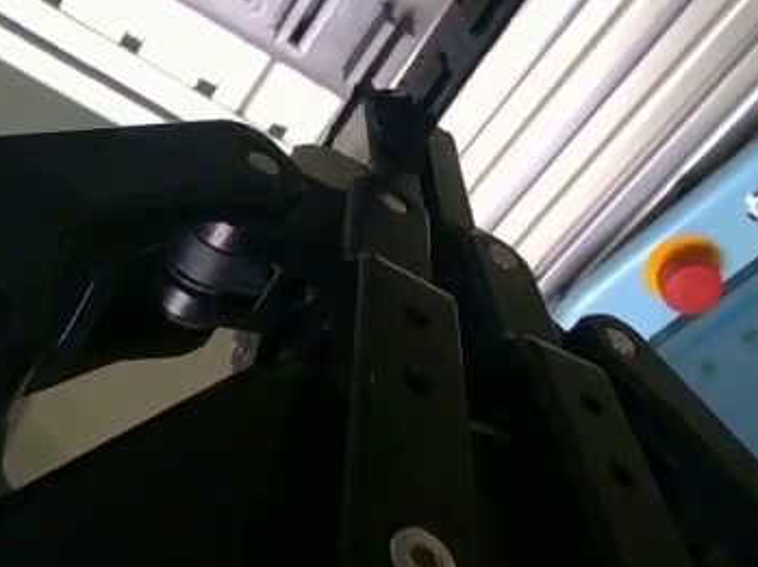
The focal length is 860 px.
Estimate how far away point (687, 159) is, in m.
0.43
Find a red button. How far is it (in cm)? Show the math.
Location: (691, 279)
Endpoints: (690, 248), (690, 313)
Apparent size = 313 - 248 = 65 px
Actual size ≈ 3.1 cm
Distance = focal length * actual size / apparent size = 860 * 3.1 / 65 = 41.0 cm
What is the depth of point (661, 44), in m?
0.40
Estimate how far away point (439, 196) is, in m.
0.14
